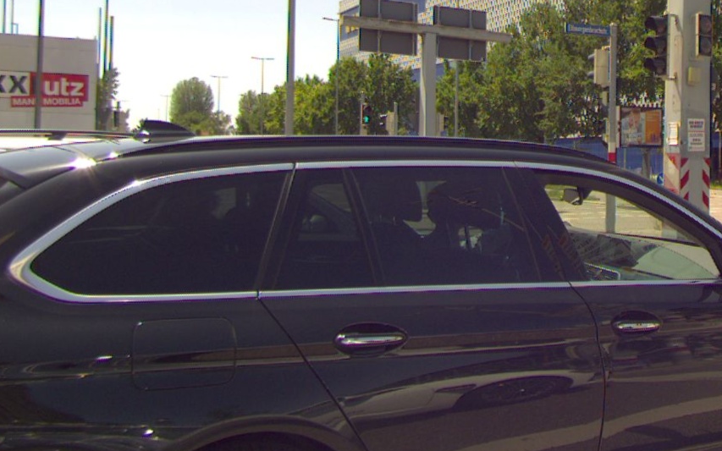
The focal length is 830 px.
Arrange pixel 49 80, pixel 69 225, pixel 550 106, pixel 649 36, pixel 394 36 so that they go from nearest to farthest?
1. pixel 69 225
2. pixel 649 36
3. pixel 394 36
4. pixel 49 80
5. pixel 550 106

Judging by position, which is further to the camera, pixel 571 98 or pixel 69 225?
pixel 571 98

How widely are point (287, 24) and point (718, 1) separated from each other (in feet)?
167

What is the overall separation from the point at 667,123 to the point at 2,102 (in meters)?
30.4

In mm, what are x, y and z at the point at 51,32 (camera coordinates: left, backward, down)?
(12283, -35236, -7553)

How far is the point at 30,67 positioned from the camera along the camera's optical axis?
3516 cm

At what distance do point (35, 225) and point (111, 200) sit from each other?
0.61 ft

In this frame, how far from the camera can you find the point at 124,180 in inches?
95.6

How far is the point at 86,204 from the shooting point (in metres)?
2.37

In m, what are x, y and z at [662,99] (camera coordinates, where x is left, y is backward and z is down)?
(-4.14, -10.93, -1.65)

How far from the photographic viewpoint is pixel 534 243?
4.25 m

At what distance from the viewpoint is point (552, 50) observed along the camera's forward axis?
73995mm

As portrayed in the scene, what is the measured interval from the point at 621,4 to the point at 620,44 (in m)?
4.92

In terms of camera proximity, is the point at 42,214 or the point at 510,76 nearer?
the point at 42,214

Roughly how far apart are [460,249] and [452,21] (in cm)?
2543

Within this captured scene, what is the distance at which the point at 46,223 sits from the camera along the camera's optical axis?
2.35 m

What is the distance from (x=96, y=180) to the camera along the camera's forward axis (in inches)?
88.1

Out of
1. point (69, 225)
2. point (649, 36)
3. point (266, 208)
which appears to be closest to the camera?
point (69, 225)

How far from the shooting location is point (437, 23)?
91.4 ft

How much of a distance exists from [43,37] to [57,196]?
117ft

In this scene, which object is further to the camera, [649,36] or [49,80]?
[49,80]

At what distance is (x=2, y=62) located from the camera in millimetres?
34877

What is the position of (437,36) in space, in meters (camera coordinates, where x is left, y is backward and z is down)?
(-2.67, -28.54, -6.31)
